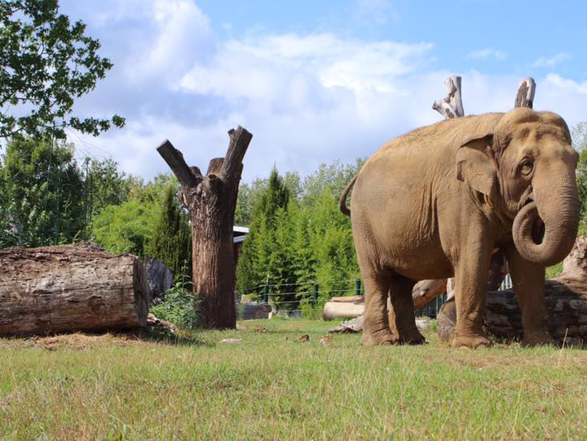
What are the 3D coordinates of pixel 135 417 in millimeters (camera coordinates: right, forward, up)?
(-878, 4085, -1097)

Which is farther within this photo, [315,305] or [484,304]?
[315,305]

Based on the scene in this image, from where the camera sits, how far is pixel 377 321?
33.3 ft

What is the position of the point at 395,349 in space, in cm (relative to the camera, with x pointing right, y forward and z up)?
(121, 864, -153)

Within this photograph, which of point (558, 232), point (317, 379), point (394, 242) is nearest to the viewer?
point (317, 379)

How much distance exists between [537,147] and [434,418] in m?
4.77

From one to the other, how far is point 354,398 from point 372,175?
6206mm

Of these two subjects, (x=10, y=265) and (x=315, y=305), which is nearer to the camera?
(x=10, y=265)

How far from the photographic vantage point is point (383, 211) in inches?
393

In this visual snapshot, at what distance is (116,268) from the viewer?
31.9 ft

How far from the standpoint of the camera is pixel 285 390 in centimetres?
480

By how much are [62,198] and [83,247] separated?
23.3 m

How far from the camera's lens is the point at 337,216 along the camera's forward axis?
28.1m

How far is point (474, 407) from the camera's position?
414cm

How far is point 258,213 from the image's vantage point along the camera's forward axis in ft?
103

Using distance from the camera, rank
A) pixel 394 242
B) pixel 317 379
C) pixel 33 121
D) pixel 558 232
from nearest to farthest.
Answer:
pixel 317 379, pixel 558 232, pixel 394 242, pixel 33 121

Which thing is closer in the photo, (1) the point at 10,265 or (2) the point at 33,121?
(1) the point at 10,265

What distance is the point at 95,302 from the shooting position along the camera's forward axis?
963cm

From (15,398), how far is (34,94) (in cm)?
1929

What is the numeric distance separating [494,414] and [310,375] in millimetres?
1866

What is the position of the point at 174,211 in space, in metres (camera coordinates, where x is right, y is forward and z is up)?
(-4.57, 28.06, 0.33)

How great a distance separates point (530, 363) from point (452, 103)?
9.66 meters

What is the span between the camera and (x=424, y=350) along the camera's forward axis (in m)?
8.21
